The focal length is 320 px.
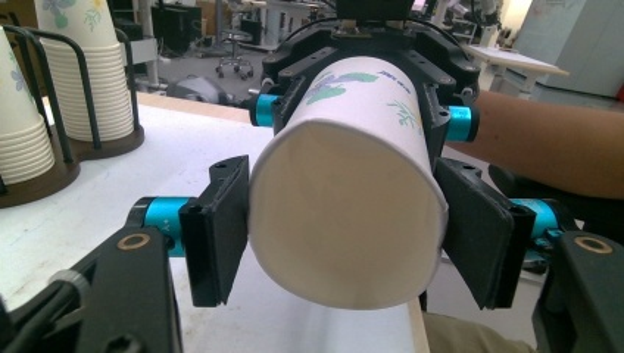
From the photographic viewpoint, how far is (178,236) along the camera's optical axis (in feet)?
0.26

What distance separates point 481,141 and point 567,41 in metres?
4.25

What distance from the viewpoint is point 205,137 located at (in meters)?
0.45

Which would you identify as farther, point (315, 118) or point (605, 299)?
point (315, 118)

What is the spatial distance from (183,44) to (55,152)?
3.67 m

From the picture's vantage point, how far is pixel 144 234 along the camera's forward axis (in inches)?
2.68

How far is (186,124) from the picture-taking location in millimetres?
479

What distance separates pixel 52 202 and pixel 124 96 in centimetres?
14.9

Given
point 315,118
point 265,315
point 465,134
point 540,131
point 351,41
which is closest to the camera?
point 315,118

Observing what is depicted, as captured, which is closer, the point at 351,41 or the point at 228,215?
the point at 228,215

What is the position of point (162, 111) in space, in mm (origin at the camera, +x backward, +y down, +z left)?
(-510, -105, 240)

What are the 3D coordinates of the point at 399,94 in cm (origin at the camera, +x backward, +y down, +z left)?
(-10.1, -2.6, -2.8)

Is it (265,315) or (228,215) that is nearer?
(228,215)

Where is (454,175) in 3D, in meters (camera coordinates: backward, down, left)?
(-0.089, 0.000, -0.039)

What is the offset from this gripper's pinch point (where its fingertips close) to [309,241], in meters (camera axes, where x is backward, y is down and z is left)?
(0.023, 0.011, 0.010)

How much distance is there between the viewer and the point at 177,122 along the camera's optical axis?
48.2 cm

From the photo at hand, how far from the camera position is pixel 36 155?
0.29 meters

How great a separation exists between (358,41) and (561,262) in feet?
0.49

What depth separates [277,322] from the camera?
0.698 ft

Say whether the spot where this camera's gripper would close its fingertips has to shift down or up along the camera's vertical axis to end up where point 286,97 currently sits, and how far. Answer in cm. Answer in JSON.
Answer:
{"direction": "up", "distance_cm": 4.3}

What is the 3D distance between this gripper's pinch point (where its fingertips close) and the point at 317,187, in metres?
0.03

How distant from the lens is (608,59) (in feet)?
11.35

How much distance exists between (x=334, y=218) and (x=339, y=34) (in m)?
0.13

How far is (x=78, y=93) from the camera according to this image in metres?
0.33

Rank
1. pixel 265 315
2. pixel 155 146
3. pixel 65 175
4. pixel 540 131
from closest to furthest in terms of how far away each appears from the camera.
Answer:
pixel 265 315
pixel 540 131
pixel 65 175
pixel 155 146

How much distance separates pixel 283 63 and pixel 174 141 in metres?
0.30

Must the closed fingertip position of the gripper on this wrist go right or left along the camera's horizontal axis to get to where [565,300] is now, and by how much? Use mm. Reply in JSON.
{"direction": "right", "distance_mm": 38}
